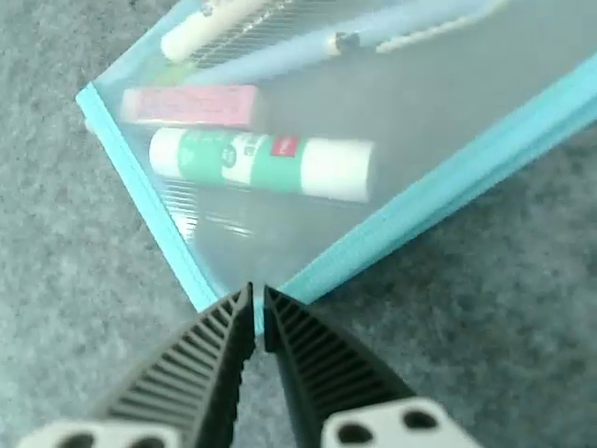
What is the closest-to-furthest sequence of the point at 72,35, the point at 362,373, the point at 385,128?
1. the point at 362,373
2. the point at 385,128
3. the point at 72,35

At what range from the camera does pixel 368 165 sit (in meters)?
0.138

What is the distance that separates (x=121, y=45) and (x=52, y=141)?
1.99 inches

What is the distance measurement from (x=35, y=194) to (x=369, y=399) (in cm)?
16.6

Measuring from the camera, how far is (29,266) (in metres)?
0.178

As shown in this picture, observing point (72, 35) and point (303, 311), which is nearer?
point (303, 311)

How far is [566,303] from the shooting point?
0.118 meters

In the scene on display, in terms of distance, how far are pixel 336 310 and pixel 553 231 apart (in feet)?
0.229

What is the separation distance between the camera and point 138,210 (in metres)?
0.166

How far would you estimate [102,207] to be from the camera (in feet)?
0.557

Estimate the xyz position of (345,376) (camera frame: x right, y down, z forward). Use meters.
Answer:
(0.010, 0.032, 0.091)

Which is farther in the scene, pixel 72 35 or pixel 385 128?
pixel 72 35

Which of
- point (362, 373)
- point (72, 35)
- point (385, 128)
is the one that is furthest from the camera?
point (72, 35)

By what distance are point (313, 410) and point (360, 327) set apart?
0.059 m

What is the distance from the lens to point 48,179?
0.588 feet

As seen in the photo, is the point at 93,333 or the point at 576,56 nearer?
the point at 576,56

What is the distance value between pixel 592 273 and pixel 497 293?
0.98 inches

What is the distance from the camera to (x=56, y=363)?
0.554 ft

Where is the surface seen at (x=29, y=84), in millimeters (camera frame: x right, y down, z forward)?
(-120, -64, 188)

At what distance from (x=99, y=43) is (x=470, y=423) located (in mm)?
202

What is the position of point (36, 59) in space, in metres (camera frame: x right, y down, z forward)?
(-0.117, -0.076, 0.189)

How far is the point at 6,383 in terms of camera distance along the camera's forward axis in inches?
6.89

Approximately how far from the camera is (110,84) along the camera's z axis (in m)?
0.182
